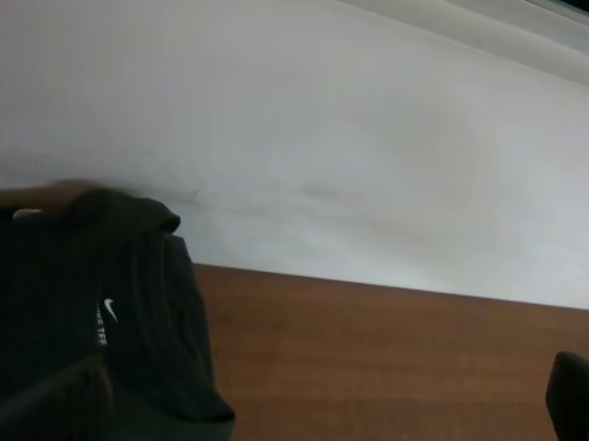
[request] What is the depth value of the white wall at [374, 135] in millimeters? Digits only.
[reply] 381
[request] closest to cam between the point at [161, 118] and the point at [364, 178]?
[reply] point at [161, 118]
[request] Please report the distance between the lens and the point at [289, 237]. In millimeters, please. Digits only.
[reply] 510
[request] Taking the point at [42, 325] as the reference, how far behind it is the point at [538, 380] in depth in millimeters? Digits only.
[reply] 274
